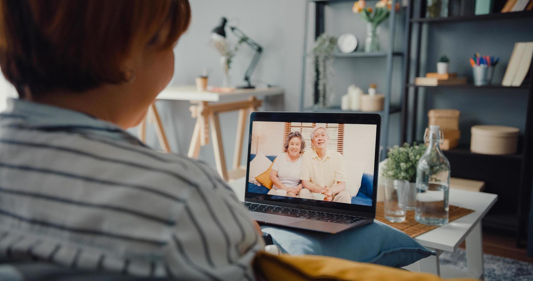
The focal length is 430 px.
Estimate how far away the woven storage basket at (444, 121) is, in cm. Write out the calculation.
Endpoints: (428, 120), (459, 120)
Actual span ≈ 18.2 cm
Apparent span = 459 − 428 = 31 px
Distance from the camera = focal length × actual span / apparent span = 430 × 18.2 / 31 = 252.5 cm
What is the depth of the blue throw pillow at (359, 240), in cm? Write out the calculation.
Endpoints: (262, 230), (436, 252)
Actual span ≈ 35.3 cm
Apparent span = √((436 − 262)² + (252 − 230)²) = 175 px
Distance from the camera = focal length × actual span / apparent span = 430 × 35.3 / 175 = 86.7 cm
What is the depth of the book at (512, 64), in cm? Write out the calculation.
Endpoints: (521, 42), (505, 86)
Actual span ≈ 25.7 cm
Apparent span = √((521 − 505)² + (86 − 42)²) = 47 px
Distance from the camera = focal length × actual span / apparent span = 430 × 25.7 / 47 = 235.1 cm
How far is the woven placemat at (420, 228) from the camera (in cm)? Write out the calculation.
Endpoints: (376, 207), (474, 211)
Actual span ≈ 27.4 cm
Apparent span = √((474 − 376)² + (211 − 207)²) = 98 px
Distance from the camera = focal length × actual span / apparent span = 430 × 27.4 / 98 = 120.2 cm
